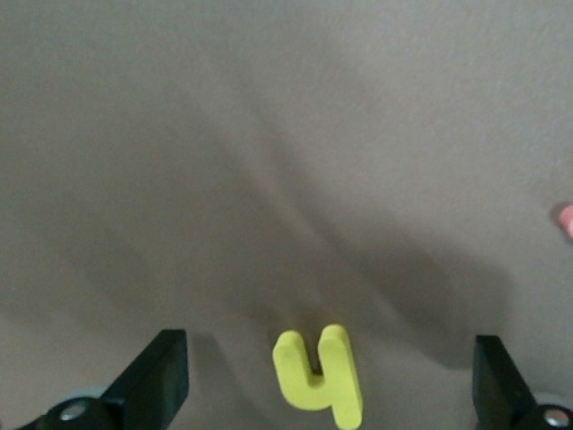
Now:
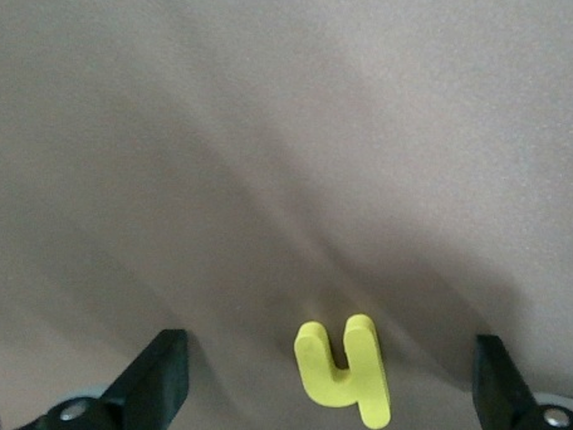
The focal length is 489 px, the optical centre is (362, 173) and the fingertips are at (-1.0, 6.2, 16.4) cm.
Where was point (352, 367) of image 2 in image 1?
[326, 373]
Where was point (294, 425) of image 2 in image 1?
[274, 426]
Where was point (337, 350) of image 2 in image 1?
[313, 357]
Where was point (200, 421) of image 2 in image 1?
[197, 420]
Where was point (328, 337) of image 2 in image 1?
[305, 345]
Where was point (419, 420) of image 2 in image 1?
[391, 421]
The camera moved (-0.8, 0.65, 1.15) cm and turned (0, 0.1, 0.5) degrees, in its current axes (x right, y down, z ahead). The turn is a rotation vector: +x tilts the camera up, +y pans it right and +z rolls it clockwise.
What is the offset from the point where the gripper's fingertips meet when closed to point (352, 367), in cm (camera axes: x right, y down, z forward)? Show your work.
In image 1: (326, 373)
Lens distortion: small
Without the rotation = (326, 373) rotated by (0, -0.1, -0.5) degrees = (327, 373)
Shift in x = 327 - 352 = -25 px
Pixels from centre = 327 - 362 = -35 px
Depth = (focal length * move right - pixels from centre * move ahead) / shift = (489 * (-0.8) - (-35) * 1.15) / (-25) = (-391.2 - (-40.25)) / (-25) = -350.95 / (-25) = 14.0 cm
Right of the camera = (x - centre x) * depth / focal length = (352 - 362) * 14.0 / 489 = -0.3 cm
Down from the camera = (y - centre y) * depth / focal length = (367 - 173) * 14.0 / 489 = 5.6 cm
From the fingertips = (right, down, depth) - fingertips = (-0.3, 5.6, 14.0) - (-1.0, 6.2, 16.4) = (0.7, -0.6, -2.4) cm
Between the fingers? yes
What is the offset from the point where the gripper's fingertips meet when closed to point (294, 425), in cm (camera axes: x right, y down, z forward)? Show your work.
In image 1: (274, 426)
Lens distortion: small
Without the rotation = (274, 426) rotated by (0, -0.1, -0.5) degrees = (275, 427)
Shift in x = 275 - 294 = -19 px
Pixels from centre = 275 - 362 = -87 px
Depth = (focal length * move right - pixels from centre * move ahead) / shift = (489 * (-0.8) - (-87) * 1.15) / (-19) = (-391.2 - (-100.05)) / (-19) = -291.15 / (-19) = 15.3 cm
Right of the camera = (x - centre x) * depth / focal length = (294 - 362) * 15.3 / 489 = -2.1 cm
Down from the camera = (y - centre y) * depth / focal length = (425 - 173) * 15.3 / 489 = 7.9 cm
From the fingertips = (right, down, depth) - fingertips = (-2.1, 7.9, 15.3) - (-1.0, 6.2, 16.4) = (-1.1, 1.7, -1.1) cm
Between the fingers? maybe
